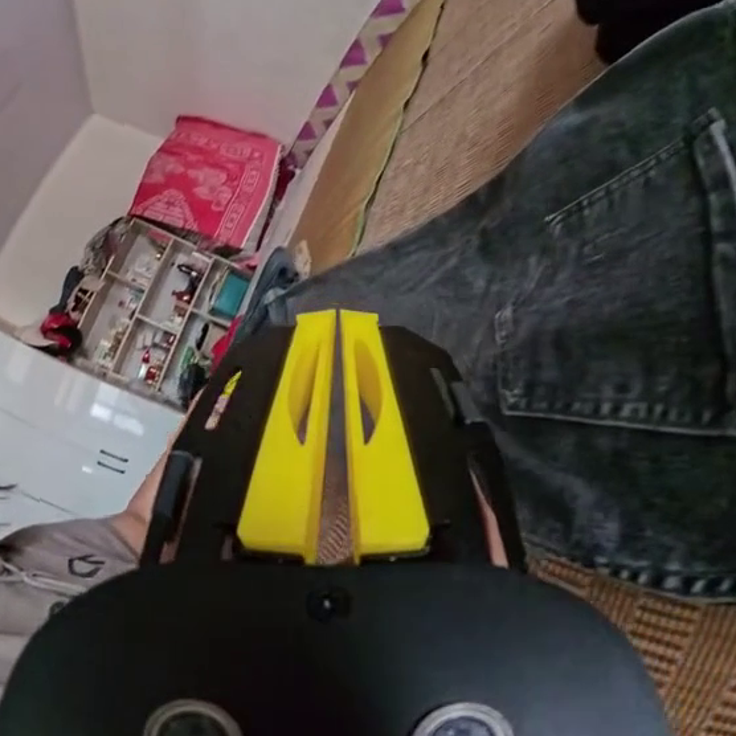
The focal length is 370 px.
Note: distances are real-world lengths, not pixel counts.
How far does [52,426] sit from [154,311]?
115.3 centimetres

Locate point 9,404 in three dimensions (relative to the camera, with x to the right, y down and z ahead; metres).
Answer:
(-2.150, 0.307, 1.643)

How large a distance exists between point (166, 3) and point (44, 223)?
6.468ft

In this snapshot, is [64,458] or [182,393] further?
[182,393]

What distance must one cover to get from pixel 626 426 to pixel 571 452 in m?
0.037

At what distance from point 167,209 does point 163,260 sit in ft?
1.324

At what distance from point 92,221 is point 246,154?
1398 millimetres

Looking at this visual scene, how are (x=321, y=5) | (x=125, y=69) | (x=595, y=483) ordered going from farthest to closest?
(x=125, y=69) → (x=321, y=5) → (x=595, y=483)

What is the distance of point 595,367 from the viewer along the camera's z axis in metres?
0.187

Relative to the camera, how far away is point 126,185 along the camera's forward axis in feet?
7.984

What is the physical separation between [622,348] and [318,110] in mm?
2456

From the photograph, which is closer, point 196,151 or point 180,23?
point 180,23

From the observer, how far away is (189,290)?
2.612 m

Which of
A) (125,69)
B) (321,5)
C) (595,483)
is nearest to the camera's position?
(595,483)

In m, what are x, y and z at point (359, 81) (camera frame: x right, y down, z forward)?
(-0.027, -1.572, 1.682)

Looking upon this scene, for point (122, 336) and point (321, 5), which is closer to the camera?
point (321, 5)

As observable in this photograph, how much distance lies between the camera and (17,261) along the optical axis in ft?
6.773

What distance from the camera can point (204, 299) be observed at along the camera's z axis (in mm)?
2674

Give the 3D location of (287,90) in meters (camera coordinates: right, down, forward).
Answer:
(-0.486, -1.706, 1.876)

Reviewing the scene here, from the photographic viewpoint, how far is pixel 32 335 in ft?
5.999

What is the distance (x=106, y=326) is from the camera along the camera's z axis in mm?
2410

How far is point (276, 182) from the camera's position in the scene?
2454 mm

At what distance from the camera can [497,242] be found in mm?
302
